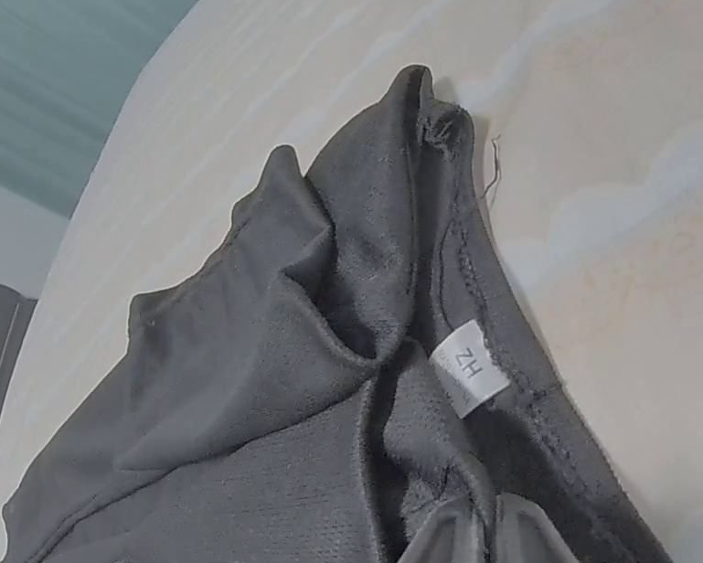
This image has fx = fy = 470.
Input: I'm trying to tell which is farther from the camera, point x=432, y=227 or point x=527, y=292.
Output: point x=432, y=227
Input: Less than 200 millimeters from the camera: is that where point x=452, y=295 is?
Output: yes
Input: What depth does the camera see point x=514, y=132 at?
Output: about 130 millimeters
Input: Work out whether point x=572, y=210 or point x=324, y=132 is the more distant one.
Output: point x=324, y=132
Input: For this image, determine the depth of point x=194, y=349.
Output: about 204 millimeters
